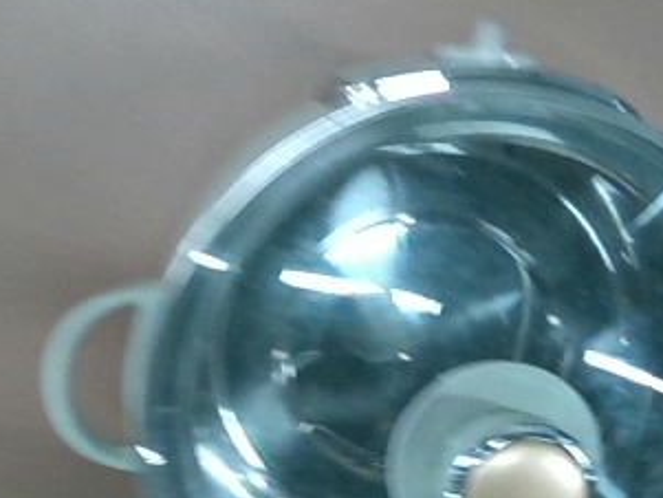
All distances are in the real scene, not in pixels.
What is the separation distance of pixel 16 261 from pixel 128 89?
10.1 cm

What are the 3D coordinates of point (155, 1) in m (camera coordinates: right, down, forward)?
(-0.082, -0.115, 0.404)

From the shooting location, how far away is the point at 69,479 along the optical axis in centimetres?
43.2

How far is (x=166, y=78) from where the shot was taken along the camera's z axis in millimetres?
409

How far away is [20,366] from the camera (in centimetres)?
42.1

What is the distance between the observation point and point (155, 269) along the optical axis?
0.422 metres

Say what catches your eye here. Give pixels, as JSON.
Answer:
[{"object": "pot", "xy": [203, 457]}]

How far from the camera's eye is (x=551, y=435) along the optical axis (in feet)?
0.834

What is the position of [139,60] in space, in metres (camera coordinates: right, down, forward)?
(-0.091, -0.089, 0.407)

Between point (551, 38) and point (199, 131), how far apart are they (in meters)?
0.173

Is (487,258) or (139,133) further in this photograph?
(139,133)

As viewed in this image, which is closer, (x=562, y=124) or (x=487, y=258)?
(x=562, y=124)

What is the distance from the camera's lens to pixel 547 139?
30.9 cm

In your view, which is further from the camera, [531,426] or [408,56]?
[408,56]

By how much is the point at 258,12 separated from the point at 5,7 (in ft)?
0.387

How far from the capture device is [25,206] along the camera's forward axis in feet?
1.346

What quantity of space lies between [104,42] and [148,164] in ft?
0.195

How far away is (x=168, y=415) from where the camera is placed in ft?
0.991
